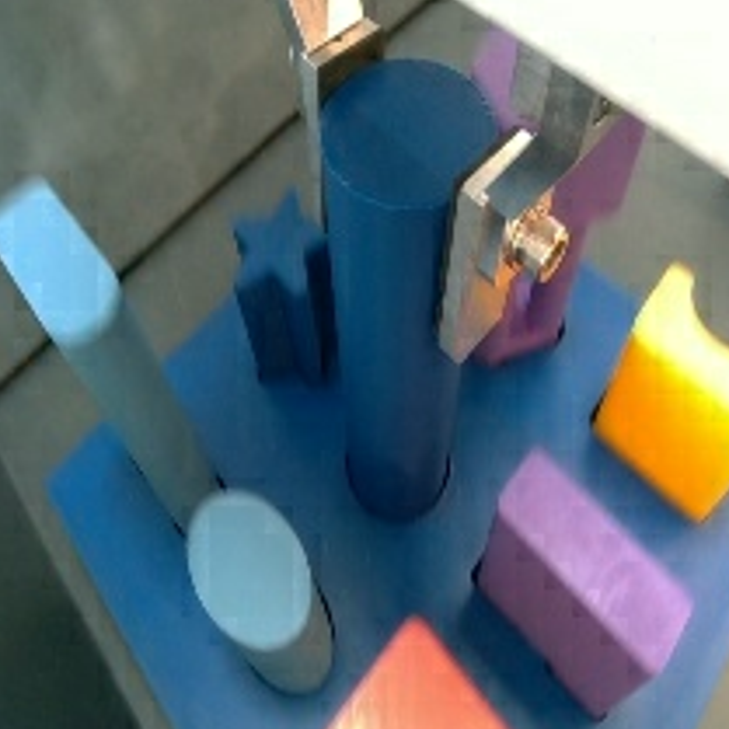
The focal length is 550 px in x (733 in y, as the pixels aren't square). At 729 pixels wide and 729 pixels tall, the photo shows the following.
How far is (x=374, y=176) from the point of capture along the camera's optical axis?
121 mm

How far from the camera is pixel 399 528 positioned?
0.701 ft

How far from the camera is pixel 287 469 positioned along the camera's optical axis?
0.228m

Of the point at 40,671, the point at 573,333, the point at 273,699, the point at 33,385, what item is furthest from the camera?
the point at 33,385

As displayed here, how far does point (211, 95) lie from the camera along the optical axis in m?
0.375

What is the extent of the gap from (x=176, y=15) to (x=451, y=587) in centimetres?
32.5

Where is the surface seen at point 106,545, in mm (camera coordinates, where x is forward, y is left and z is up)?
(217, 103, -55)

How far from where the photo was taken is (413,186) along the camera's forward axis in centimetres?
12.0

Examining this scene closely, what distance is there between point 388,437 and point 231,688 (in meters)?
0.088

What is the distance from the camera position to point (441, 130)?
128 millimetres

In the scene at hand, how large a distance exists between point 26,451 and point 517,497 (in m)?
0.271

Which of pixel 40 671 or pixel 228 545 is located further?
pixel 40 671

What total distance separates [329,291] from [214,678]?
122 mm

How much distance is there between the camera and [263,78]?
393 millimetres

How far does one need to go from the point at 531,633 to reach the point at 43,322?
0.164 meters

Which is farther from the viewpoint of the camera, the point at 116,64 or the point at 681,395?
the point at 116,64

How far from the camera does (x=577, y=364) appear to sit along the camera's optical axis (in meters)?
0.240

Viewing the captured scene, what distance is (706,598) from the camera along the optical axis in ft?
0.633

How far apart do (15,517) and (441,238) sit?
0.254 m

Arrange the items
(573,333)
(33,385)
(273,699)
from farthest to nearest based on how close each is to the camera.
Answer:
1. (33,385)
2. (573,333)
3. (273,699)

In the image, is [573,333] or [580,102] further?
[573,333]

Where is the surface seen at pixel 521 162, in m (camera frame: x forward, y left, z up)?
(0.110, -0.032, 0.031)

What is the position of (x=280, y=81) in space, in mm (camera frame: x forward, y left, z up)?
(400, 61, 155)
